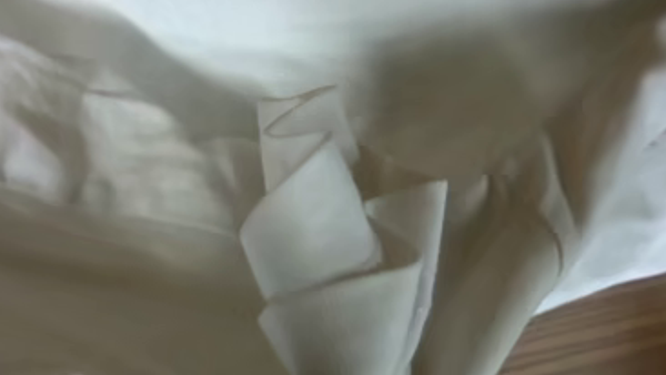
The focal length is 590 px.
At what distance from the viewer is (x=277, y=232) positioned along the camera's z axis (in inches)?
4.09

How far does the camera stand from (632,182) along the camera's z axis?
0.255 metres

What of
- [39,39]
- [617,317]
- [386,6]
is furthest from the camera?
[617,317]

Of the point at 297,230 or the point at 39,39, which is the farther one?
the point at 39,39

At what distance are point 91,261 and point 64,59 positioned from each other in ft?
0.237

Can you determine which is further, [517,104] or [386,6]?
[517,104]

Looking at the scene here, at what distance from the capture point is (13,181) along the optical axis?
0.651 ft

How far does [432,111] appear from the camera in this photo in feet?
0.758

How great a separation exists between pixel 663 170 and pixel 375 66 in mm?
142

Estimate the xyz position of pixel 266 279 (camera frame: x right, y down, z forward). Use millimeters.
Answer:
(-12, 16, 104)

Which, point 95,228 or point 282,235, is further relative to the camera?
point 95,228

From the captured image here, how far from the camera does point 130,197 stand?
8.34 inches

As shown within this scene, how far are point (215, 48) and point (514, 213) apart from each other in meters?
0.137

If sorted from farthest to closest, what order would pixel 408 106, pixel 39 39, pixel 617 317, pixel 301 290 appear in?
pixel 617 317, pixel 408 106, pixel 39 39, pixel 301 290

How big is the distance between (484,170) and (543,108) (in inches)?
1.36

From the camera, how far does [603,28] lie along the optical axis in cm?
23.1

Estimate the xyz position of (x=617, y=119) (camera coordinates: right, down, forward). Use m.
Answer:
(0.113, -0.027, 0.231)

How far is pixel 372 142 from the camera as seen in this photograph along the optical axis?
0.750ft

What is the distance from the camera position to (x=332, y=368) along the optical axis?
0.293 feet

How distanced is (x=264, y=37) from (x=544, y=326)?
22.9 centimetres

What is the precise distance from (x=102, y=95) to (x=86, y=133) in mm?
15

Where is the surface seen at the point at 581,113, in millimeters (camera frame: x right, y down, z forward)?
(101, -30, 239)

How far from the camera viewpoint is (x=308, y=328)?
9.5cm
